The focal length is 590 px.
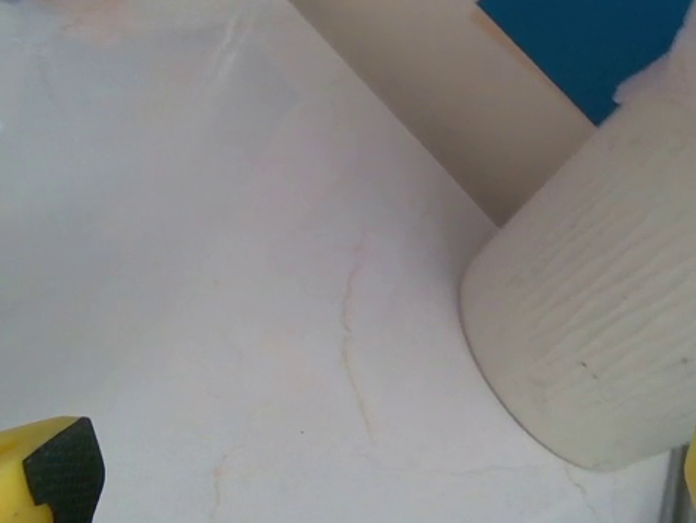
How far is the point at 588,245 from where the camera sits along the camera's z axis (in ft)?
1.27

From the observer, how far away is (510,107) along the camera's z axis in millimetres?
641

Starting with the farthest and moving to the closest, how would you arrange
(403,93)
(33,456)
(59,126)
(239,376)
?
(403,93), (59,126), (239,376), (33,456)

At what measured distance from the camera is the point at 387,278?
0.47 m

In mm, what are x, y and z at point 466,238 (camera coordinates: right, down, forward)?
(116, -23, 573)

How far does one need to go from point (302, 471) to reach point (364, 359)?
9.5cm

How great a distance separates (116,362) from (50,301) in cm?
4.7

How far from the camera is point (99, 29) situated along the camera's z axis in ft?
1.50

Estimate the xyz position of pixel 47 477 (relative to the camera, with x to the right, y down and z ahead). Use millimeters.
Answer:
(-41, 29, 85)

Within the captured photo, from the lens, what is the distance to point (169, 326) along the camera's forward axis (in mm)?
340

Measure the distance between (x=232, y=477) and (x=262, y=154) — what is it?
257 mm

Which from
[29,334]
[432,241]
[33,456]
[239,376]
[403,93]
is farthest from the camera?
[403,93]

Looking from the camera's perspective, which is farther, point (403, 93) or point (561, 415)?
point (403, 93)

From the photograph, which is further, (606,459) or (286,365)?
(606,459)

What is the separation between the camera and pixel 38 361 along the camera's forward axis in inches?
11.48

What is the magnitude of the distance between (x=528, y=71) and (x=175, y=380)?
0.49m

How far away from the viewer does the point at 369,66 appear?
0.72m

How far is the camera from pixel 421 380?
423mm

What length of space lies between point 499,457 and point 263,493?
0.608 ft

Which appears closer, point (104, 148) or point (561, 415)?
point (104, 148)

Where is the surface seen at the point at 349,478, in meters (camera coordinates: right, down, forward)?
(0.001, 0.124, 0.346)

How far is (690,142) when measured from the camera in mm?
327

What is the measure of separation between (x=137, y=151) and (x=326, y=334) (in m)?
0.18
